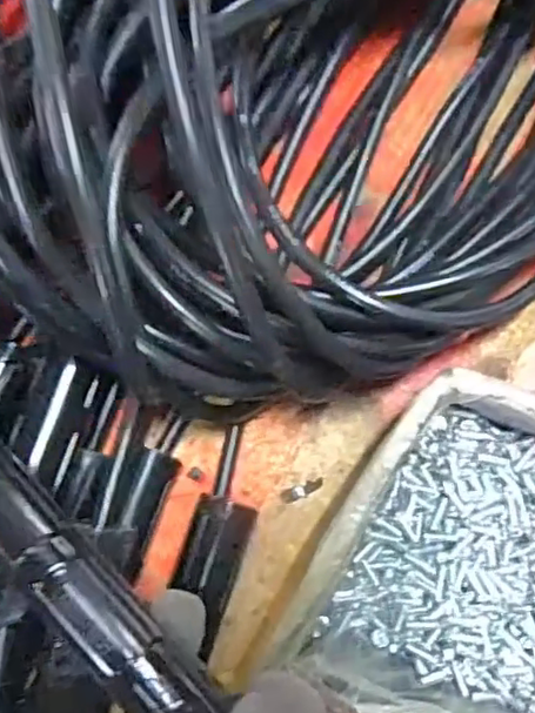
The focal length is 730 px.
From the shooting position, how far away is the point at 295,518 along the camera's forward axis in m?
0.369

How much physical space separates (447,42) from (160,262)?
8.77 inches

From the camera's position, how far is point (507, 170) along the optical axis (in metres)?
0.384

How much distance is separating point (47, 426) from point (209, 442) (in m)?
0.081

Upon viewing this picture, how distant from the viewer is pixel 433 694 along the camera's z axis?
0.296 meters

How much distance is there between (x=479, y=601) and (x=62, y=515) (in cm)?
19.6

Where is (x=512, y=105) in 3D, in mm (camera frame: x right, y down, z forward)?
(133, -133, 408)

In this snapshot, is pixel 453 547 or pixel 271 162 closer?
pixel 453 547

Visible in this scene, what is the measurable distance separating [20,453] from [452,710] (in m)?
0.223

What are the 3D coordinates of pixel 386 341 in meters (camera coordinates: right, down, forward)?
(0.054, -0.006, 0.331)

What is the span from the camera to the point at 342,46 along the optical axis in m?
0.420

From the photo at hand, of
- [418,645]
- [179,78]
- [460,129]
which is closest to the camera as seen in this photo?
[179,78]

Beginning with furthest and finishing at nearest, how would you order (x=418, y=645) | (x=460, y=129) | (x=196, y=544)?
(x=460, y=129)
(x=196, y=544)
(x=418, y=645)

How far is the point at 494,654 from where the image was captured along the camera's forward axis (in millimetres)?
305

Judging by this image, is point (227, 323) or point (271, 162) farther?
point (271, 162)

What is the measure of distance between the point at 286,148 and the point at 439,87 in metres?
0.092

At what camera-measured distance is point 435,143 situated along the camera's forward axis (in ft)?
1.317

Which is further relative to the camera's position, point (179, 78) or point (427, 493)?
point (427, 493)

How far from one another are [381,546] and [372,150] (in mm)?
207

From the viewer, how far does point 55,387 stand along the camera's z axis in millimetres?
347

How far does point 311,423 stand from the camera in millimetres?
380

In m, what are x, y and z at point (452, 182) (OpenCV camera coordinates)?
(0.098, -0.089, 0.394)

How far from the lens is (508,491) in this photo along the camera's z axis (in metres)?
0.324
